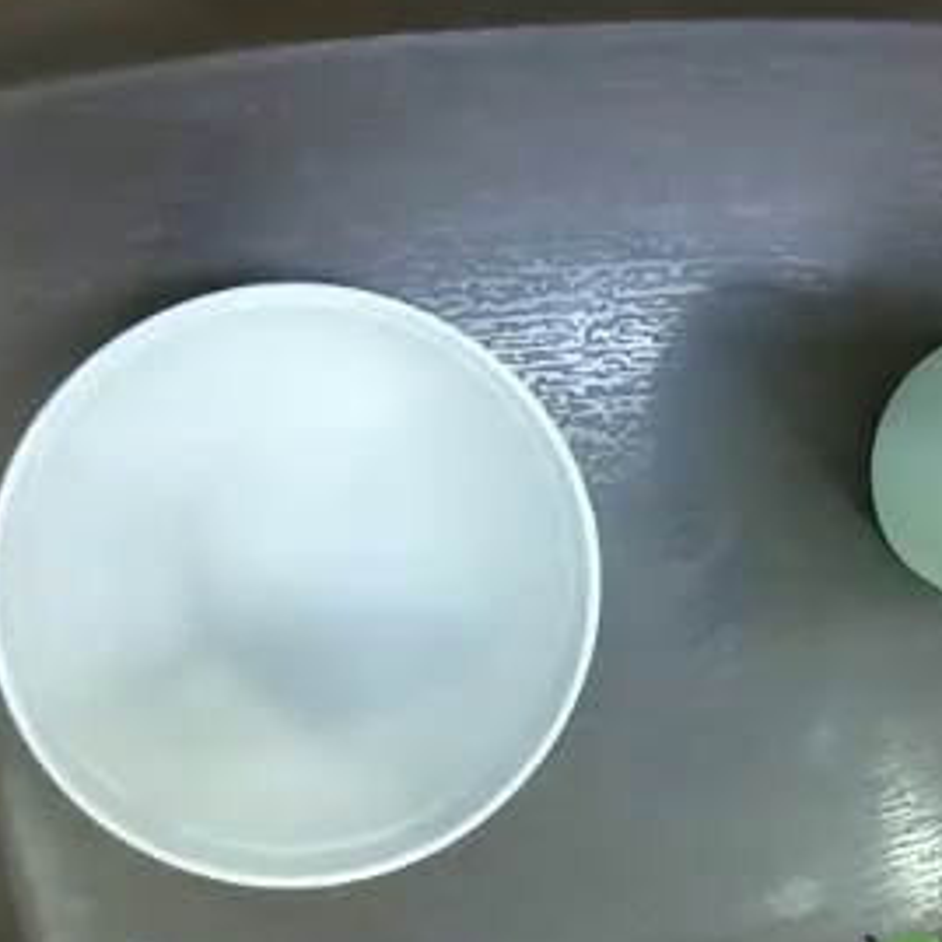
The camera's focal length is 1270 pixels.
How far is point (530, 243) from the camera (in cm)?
27.0
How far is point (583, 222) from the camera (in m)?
0.27
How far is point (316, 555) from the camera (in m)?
0.27
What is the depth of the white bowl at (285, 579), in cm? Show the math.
Actual size ≈ 11.8 cm
Opposite edges: (76, 372), (504, 800)
Size in pixels = sqrt((504 - 76)^2 + (800 - 372)^2) = 605 px
Distance = focal length * actual size / size in pixels = 1270 * 11.8 / 605 = 24.8 cm
